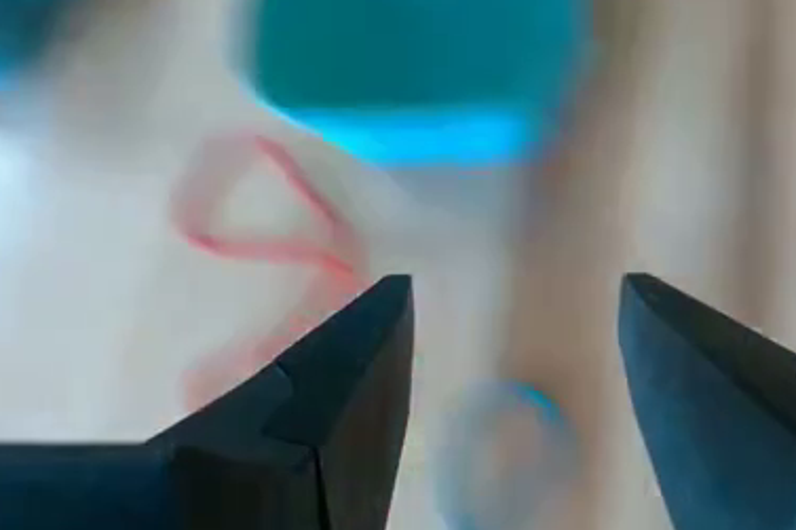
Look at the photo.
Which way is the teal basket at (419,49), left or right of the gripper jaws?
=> left
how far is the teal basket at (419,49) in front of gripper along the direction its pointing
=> 16.2 centimeters
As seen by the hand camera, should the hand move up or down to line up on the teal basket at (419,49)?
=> up
